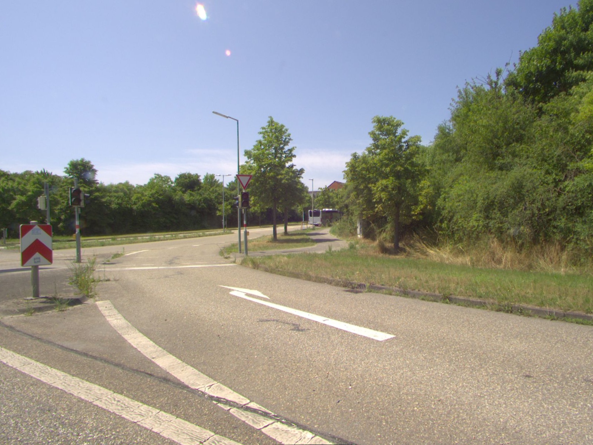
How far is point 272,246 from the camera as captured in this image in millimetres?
24197

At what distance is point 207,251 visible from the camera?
74.8 ft

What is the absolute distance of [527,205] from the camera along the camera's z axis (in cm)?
1265

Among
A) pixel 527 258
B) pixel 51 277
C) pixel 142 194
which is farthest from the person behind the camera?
pixel 142 194

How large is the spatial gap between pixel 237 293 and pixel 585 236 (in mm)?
10757

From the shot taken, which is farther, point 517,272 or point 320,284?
point 517,272

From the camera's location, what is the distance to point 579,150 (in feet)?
41.2

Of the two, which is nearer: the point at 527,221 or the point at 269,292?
the point at 269,292

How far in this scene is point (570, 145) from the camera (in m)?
13.6

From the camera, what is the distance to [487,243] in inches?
519

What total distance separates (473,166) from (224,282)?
1562 cm

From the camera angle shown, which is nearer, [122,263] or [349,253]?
[122,263]

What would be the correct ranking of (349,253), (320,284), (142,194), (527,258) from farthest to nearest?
(142,194) → (349,253) → (527,258) → (320,284)

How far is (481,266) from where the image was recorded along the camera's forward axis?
13.0 metres

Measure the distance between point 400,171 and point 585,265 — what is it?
28.2ft

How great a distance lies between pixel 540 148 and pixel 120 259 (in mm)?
18952

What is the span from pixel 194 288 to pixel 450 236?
1115 cm

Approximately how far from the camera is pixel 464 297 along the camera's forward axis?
695 centimetres

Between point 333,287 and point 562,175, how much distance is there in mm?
9739

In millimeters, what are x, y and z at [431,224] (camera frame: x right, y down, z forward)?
(6568, 78, 17364)

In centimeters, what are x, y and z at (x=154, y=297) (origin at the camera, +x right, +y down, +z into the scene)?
(-299, 153, 781)

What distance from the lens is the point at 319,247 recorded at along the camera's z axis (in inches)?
878

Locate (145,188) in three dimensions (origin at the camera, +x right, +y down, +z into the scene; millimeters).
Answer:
(-27633, -5947, 68322)
